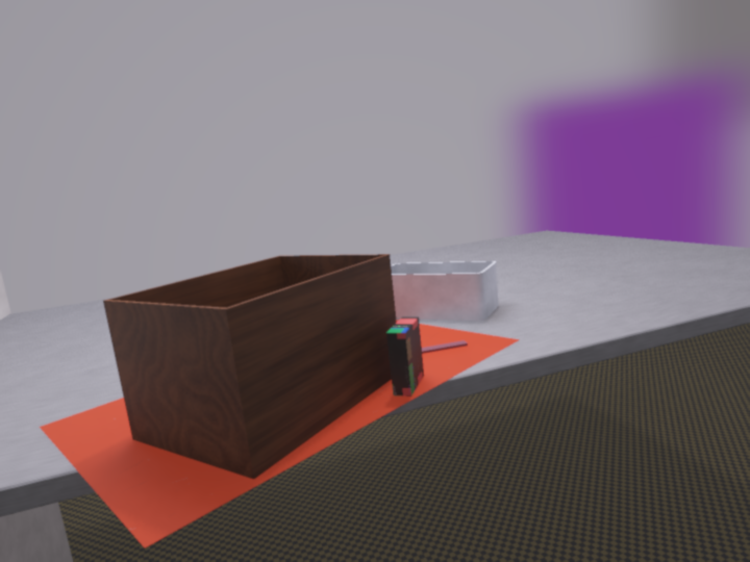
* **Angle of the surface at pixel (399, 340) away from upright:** 0°
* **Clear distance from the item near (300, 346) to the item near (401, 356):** 1.3 cm
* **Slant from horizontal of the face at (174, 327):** 90°
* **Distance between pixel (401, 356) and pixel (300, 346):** 13.6 cm
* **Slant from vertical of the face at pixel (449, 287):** 0°
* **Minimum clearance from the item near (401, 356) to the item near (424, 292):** 25.0 cm
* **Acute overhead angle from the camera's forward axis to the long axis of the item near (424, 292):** 62°
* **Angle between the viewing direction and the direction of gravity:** 79°
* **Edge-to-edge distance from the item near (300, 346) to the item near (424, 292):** 22.6 cm
